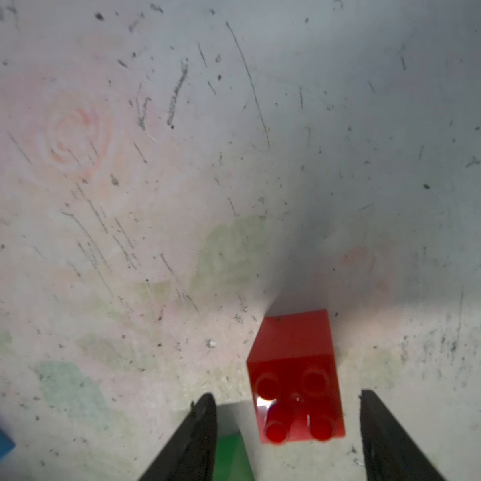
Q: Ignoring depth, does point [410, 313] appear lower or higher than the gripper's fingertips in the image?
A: Higher.
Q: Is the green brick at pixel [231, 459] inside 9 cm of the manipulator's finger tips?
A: Yes.
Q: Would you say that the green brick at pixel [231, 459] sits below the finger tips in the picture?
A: Yes.
